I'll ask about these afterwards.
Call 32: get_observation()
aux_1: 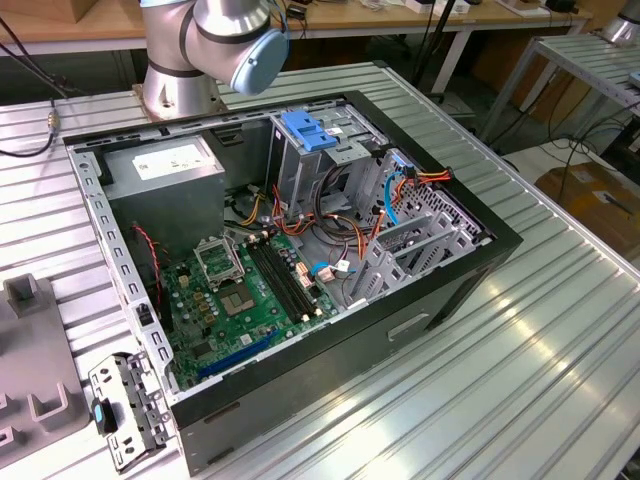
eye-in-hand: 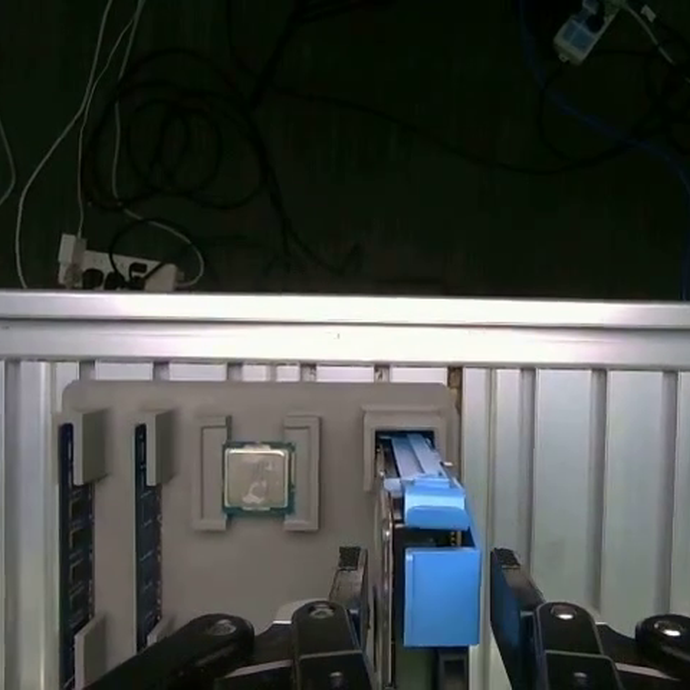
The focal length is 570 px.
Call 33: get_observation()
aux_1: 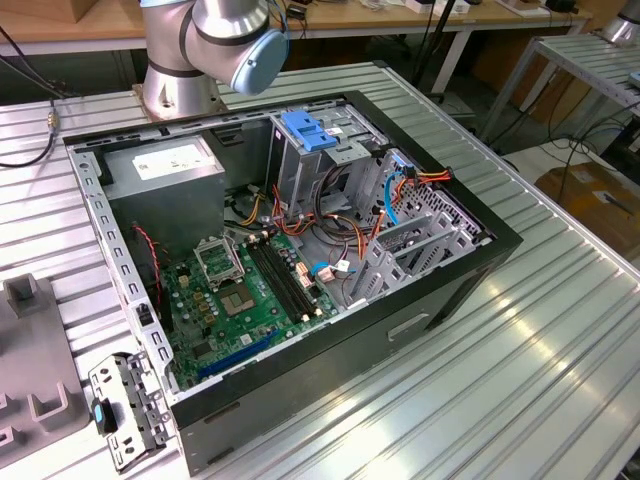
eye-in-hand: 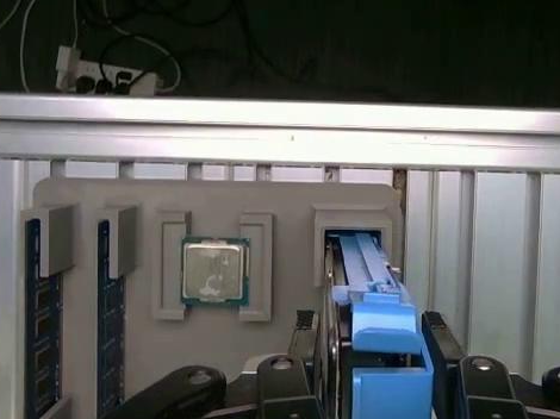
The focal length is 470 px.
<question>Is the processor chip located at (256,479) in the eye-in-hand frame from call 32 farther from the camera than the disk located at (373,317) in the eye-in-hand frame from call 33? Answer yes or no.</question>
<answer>yes</answer>
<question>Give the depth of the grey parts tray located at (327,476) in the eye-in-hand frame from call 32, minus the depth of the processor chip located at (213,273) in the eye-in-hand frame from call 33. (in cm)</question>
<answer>4.5 cm</answer>
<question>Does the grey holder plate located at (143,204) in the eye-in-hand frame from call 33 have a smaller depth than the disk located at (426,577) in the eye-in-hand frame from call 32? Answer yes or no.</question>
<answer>no</answer>
